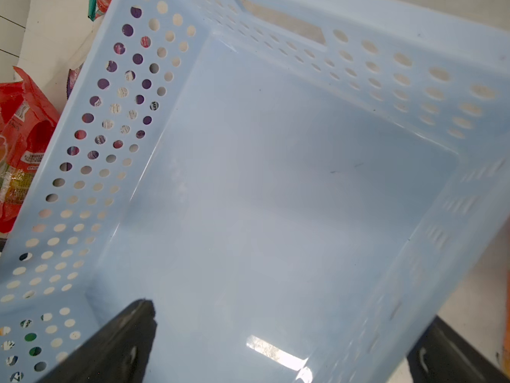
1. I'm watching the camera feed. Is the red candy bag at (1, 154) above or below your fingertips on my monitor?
above
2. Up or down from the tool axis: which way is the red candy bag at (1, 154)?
down
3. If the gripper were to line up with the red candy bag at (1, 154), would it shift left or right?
left
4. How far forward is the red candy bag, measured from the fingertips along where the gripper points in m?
around 0.23 m
